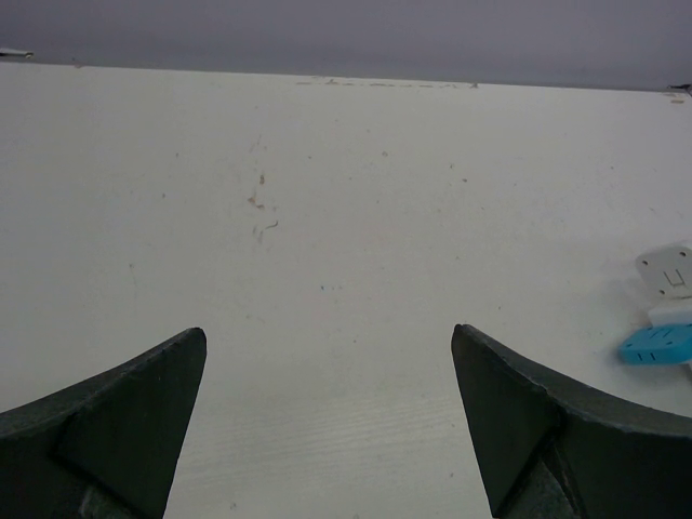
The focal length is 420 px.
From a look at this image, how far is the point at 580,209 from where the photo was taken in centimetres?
54.9

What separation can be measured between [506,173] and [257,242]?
34.3 cm

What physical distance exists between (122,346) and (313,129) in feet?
1.12

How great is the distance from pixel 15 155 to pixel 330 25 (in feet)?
1.38

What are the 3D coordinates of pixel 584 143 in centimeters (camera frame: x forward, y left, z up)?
(63.0, -34.9, 18.1)

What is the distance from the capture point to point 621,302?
0.48 metres

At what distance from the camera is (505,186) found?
54.8 cm

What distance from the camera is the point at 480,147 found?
0.58 meters

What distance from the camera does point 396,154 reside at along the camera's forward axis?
21.47 inches

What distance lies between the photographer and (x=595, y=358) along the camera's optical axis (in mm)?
431

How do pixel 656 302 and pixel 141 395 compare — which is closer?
pixel 141 395

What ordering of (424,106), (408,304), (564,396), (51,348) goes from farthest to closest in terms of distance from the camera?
1. (424,106)
2. (408,304)
3. (51,348)
4. (564,396)

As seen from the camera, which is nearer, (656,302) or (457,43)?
(656,302)

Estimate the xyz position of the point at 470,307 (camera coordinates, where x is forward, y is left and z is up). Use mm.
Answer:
(438, -123, -46)

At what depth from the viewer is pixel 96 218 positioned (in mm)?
419

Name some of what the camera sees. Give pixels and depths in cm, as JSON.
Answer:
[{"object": "white matte table", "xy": [324, 195], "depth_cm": 48.7}]

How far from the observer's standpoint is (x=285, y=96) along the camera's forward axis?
1.872 ft

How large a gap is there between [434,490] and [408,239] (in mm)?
249
